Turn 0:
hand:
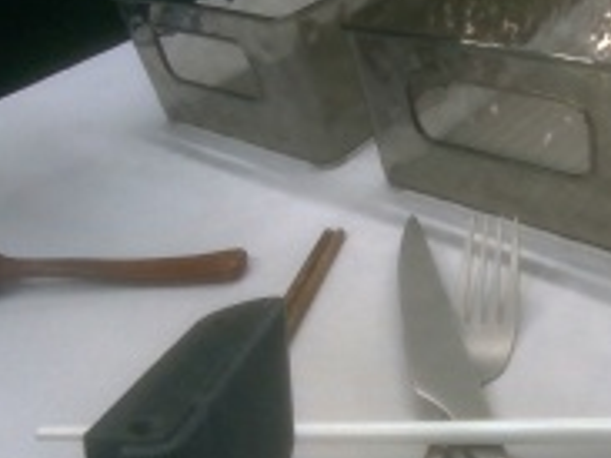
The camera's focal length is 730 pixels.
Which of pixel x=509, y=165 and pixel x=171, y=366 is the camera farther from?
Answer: pixel x=509, y=165
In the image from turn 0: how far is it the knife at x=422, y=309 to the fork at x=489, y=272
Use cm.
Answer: 3.7 centimetres
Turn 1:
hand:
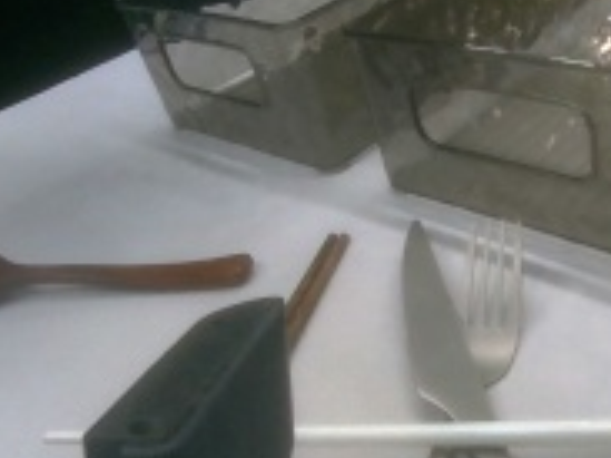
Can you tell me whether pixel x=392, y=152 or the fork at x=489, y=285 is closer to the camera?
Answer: the fork at x=489, y=285
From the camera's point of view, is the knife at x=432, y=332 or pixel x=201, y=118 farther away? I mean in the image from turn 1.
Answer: pixel x=201, y=118
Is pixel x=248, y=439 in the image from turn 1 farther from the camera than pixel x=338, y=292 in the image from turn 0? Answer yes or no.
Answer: no
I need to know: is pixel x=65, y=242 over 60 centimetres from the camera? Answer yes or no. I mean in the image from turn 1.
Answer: no
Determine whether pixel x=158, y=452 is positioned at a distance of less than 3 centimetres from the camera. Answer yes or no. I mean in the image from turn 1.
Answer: no
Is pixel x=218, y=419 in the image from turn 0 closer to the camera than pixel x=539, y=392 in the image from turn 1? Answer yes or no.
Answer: yes
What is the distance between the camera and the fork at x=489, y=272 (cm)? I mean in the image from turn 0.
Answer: 27.2 centimetres
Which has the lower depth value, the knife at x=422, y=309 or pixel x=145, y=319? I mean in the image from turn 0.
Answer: the knife at x=422, y=309
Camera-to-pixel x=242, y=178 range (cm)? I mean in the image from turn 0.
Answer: 38.7 centimetres
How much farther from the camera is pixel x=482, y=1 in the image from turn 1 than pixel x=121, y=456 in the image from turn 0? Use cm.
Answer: 30.4 centimetres
